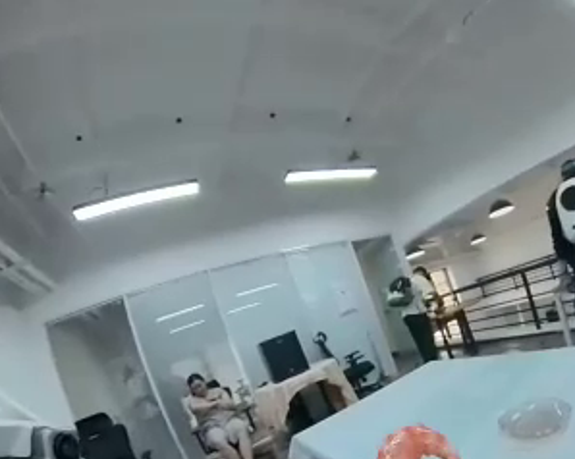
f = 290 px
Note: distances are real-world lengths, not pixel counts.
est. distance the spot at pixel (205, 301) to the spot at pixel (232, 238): 0.87 m
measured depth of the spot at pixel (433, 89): 3.39 m
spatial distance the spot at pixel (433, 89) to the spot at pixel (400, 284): 2.48 m
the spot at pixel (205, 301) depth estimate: 3.73 m
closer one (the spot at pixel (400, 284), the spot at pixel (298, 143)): the spot at pixel (400, 284)
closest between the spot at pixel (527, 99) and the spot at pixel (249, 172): the spot at pixel (527, 99)
